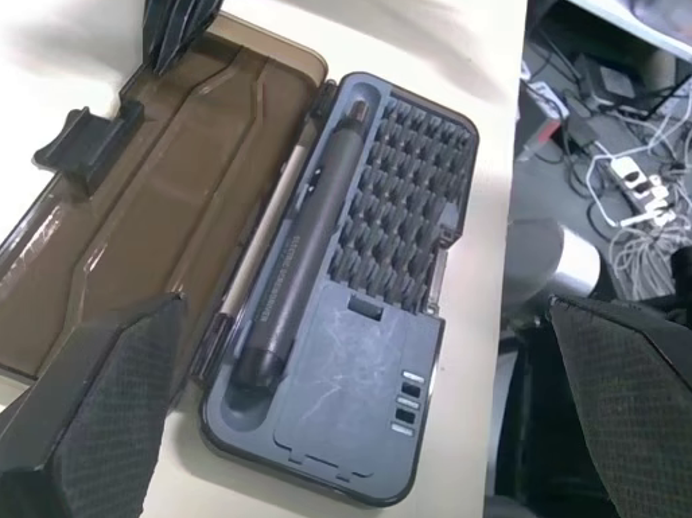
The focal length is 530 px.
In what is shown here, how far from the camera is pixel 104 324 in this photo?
0.075 metres

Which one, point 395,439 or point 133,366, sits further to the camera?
point 395,439

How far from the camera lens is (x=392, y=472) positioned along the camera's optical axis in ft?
0.628

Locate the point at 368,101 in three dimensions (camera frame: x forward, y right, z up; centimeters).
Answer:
(27.4, 1.1, 8.1)

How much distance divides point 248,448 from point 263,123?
0.505 feet

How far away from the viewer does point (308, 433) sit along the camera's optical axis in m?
0.188

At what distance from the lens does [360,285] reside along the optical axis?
0.223 meters

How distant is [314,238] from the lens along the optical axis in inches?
8.79

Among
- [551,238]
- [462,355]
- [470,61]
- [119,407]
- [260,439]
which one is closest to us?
[119,407]

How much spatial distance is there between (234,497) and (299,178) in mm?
135

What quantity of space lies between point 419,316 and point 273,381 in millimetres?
68

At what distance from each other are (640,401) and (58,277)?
0.625ft

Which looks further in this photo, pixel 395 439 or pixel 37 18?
pixel 37 18

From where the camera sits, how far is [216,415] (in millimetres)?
181

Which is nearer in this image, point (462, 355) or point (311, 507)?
point (311, 507)

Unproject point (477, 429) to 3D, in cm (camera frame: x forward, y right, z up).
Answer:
(21.9, 5.4, -7.0)

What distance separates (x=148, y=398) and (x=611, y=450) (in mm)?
72

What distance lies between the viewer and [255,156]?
0.814 ft

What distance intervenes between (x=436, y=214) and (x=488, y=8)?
0.662ft

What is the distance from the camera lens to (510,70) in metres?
0.344

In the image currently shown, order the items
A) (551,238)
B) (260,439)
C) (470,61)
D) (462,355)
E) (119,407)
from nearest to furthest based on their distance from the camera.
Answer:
(119,407)
(260,439)
(462,355)
(470,61)
(551,238)

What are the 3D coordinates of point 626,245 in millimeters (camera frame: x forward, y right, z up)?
(1238, 641, 31)

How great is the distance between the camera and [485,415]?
0.223 meters
